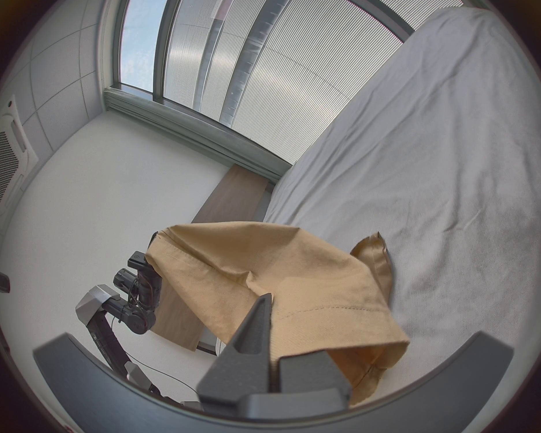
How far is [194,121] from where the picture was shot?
1.118 metres

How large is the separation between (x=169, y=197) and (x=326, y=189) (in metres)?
1.174

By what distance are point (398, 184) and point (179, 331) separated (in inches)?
46.20

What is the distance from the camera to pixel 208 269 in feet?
0.671

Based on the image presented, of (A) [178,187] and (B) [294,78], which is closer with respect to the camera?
(B) [294,78]

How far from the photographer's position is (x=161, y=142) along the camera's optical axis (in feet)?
4.129

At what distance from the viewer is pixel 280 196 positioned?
1070 millimetres

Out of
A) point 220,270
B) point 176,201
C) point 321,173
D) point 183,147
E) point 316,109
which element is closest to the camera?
point 220,270

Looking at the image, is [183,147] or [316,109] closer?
[316,109]

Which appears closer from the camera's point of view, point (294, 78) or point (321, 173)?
point (321, 173)

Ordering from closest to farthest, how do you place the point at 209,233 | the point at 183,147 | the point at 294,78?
the point at 209,233 < the point at 294,78 < the point at 183,147

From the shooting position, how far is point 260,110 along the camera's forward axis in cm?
107.6

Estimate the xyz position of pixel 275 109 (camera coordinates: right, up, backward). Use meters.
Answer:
(0.035, 0.850, -1.037)

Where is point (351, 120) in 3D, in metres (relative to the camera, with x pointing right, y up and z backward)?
(0.373, 0.446, -0.568)

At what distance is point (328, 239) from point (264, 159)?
1.111 meters

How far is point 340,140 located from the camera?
58.0 cm

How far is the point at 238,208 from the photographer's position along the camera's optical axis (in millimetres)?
1230

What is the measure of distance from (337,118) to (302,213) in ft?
2.209

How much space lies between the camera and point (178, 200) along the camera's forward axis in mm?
1101

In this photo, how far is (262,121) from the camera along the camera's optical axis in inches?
45.18

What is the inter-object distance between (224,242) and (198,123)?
138.5 cm

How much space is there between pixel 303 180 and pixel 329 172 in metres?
0.245

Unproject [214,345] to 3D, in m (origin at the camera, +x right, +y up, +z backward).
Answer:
(-0.360, -0.827, -0.744)
